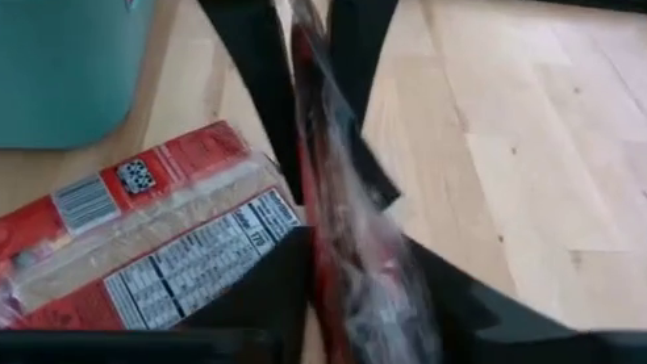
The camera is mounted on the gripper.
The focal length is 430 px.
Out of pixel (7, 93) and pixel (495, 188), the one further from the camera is pixel (495, 188).
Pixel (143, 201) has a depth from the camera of 23.1 cm.
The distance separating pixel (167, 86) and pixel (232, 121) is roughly 5.8 cm.
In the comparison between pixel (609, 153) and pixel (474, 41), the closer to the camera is pixel (609, 153).
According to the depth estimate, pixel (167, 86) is 30.2 cm from the camera.
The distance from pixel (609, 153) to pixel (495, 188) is 11.7 cm.
